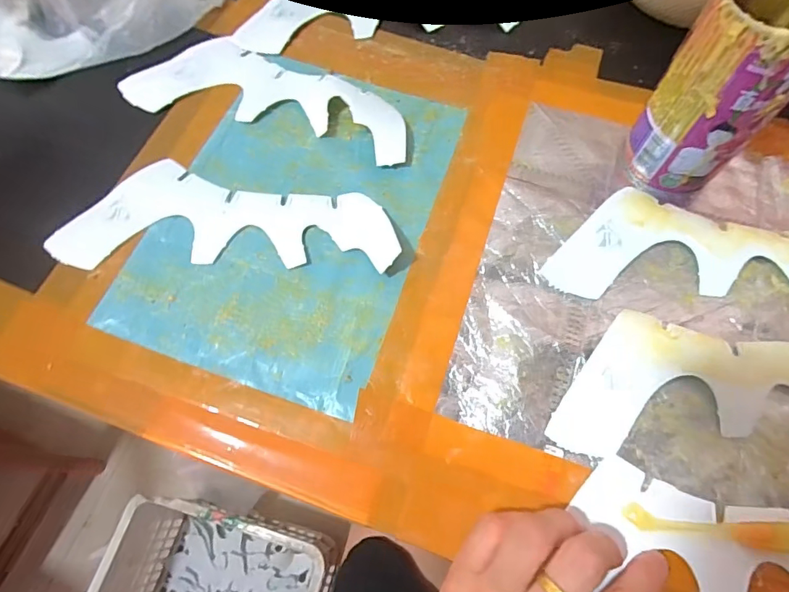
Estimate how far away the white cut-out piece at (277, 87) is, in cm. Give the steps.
Opposite edges: (117, 83), (406, 151)
Actual size ~ 21.6 cm
Size in pixels = sqrt((406 - 117)**2 + (151 - 83)**2) = 297 px
Focal length ~ 470 px
Depth = focal length * actual size / size in pixels = 470 * 21.6 / 297 = 34.2 cm
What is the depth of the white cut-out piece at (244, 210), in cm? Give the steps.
Opposite edges: (44, 243), (400, 247)
Actual size ~ 22.7 cm
Size in pixels = sqrt((400 - 44)**2 + (247 - 243)**2) = 356 px
Depth = focal length * actual size / size in pixels = 470 * 22.7 / 356 = 30.0 cm
